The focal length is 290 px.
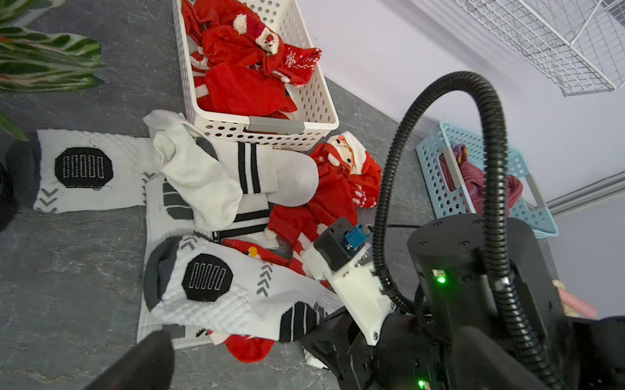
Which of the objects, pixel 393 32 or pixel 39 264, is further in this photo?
pixel 393 32

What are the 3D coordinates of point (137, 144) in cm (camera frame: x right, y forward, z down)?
(-21.5, 34.9, -5.9)

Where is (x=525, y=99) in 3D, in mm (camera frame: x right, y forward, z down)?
(451, 617, -191)

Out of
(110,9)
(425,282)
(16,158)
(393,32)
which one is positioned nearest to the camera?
(425,282)

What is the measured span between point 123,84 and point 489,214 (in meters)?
0.443

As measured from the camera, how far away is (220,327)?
0.915ft

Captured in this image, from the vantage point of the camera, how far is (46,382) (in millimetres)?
244

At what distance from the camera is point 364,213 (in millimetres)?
498

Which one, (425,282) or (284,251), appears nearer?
(425,282)

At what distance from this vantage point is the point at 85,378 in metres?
0.256

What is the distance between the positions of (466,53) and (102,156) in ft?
2.054

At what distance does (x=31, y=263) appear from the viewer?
10.56 inches

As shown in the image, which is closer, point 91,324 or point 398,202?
point 91,324

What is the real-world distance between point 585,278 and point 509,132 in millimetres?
385

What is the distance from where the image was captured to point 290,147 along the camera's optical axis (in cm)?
45.5

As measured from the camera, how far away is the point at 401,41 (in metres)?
0.560

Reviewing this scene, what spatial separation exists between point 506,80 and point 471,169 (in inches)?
7.46

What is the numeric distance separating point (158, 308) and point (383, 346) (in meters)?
0.208

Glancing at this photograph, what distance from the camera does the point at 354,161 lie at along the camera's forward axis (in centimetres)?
49.0

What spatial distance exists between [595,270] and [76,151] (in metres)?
1.040

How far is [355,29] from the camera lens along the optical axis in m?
0.554

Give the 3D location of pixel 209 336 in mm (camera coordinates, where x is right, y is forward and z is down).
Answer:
(-108, 308, 138)

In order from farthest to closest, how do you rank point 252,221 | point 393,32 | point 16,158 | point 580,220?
point 580,220, point 393,32, point 252,221, point 16,158
